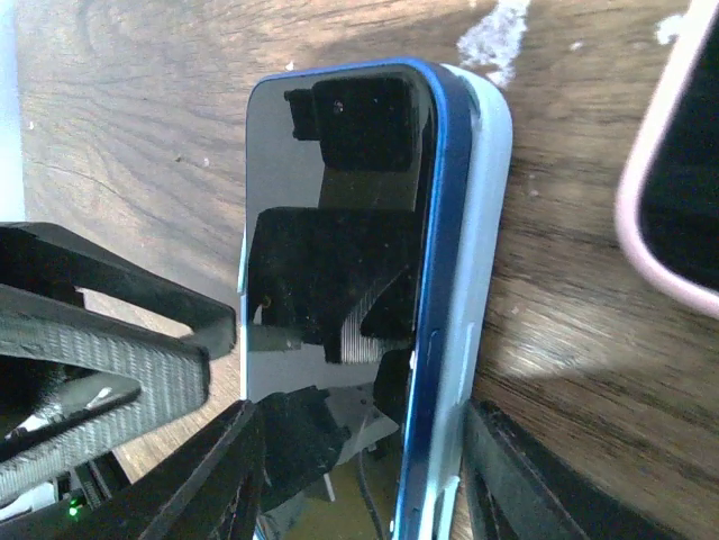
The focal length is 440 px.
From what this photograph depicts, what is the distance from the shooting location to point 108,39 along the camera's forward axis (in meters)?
0.24

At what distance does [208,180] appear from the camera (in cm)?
17.3

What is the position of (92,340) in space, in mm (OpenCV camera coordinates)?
(-62, 16, 101)

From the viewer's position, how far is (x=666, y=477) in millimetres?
73

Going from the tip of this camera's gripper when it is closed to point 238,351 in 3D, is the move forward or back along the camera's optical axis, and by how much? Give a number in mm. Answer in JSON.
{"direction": "forward", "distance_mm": 73}

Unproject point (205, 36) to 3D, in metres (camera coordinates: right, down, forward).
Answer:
(-0.058, -0.089, 0.165)

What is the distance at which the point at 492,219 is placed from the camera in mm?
83

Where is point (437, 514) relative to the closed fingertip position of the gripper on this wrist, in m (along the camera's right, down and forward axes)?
(0.016, 0.020, 0.002)

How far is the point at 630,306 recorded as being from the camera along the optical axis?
0.07 meters

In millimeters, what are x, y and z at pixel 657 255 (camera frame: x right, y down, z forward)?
(43, -2, 62)

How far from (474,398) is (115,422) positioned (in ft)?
0.29

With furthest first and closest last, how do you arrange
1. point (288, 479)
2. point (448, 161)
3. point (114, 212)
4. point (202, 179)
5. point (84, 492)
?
point (84, 492) → point (114, 212) → point (202, 179) → point (288, 479) → point (448, 161)

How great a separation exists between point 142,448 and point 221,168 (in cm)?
19.0

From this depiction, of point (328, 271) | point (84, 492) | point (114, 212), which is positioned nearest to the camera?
point (328, 271)

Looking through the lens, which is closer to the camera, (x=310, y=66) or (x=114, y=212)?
(x=310, y=66)

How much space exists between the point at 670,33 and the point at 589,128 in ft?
0.06

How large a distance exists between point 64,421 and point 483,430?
0.10 m

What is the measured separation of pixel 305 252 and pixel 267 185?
2.3cm

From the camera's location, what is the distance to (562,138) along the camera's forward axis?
3.14 inches

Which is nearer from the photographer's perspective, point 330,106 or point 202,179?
point 330,106

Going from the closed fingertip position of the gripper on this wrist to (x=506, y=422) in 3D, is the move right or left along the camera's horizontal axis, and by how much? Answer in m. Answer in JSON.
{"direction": "right", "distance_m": 0.026}

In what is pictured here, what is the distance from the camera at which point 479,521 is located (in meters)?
0.08

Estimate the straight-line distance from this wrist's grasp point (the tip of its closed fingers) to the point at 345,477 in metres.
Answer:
0.02

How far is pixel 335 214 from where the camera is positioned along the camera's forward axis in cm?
9.6

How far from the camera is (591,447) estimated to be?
0.08 meters

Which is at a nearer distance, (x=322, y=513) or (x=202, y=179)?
(x=322, y=513)

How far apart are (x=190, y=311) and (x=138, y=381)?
1.47 inches
